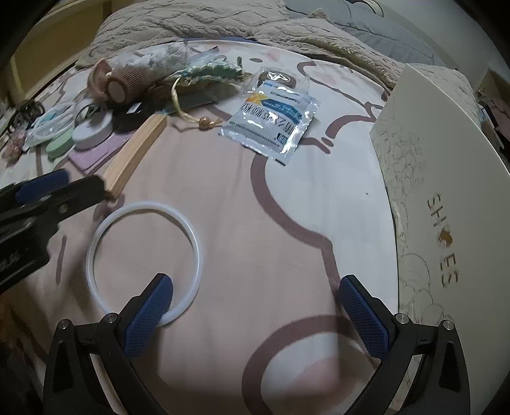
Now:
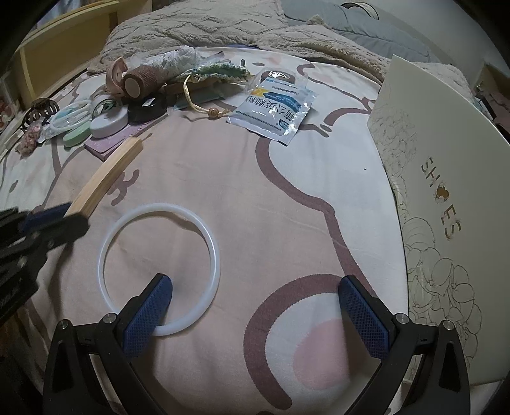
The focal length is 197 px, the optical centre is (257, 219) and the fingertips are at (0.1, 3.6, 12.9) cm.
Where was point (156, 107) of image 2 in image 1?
[142, 114]
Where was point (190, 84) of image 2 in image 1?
[179, 87]
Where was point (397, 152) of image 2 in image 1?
[402, 176]
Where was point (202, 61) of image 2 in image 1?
[194, 58]
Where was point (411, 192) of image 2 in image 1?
[413, 226]
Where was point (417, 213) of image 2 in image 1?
[415, 250]
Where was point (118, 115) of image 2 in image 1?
[101, 123]
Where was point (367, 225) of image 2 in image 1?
[364, 260]
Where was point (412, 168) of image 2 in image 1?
[417, 199]
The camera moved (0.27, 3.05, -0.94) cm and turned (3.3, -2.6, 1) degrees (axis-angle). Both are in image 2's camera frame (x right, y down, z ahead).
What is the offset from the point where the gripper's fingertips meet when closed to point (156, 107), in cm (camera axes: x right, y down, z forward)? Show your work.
Match in image 1: (142, 114)
Lens distortion: too large to triangulate
Depth ≈ 17.1 cm
Right of the camera ≈ -11.1 cm
Down from the camera ≈ -12.4 cm
Offset = (right, down, depth) - fingertips = (-11.1, -12.4, 17.1) - (0.1, 3.6, 12.9) = (-11.2, -16.0, 4.2) cm
Between the fingers? no
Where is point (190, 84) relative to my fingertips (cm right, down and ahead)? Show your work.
Match in image 1: (179, 87)
Lens distortion: too large to triangulate
Depth ≈ 17.5 cm
Right of the camera ≈ -7.5 cm
Down from the camera ≈ -15.4 cm
Offset = (right, down, depth) - fingertips = (-7.5, -15.4, 17.5) - (0.1, 3.6, 12.9) = (-7.6, -19.0, 4.6) cm
Between the fingers? no
